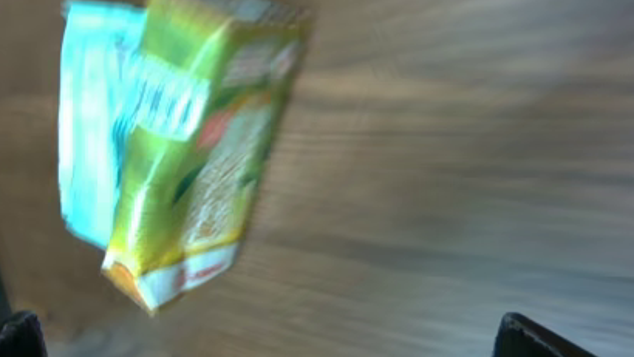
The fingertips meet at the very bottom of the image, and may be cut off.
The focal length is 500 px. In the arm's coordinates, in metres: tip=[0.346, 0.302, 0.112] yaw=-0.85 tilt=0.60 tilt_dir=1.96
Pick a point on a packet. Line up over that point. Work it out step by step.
Packet: pixel (175, 133)
Going straight down, the gripper lands at: (435, 185)
Error right in the image ≈ -0.079 m
Error up in the image ≈ 0.021 m
Image right, in the arm's axes = (cos(yaw), sin(yaw)) = (cos(-0.85), sin(-0.85)) = (0.660, -0.751)
Image up, in the arm's axes = (-sin(yaw), cos(yaw)) = (0.751, 0.660)
Move = error right × image right + error up × image up = -0.079 × (0.660, -0.751) + 0.021 × (0.751, 0.660) = (-0.036, 0.073) m
Target = tip + move = (0.346, 0.302) + (-0.036, 0.073) = (0.310, 0.375) m
Distance to move = √((-0.036)² + 0.073²) = 0.081 m
Lined up before moving (within 0.02 m)? 0.081 ≥ 0.02, so no
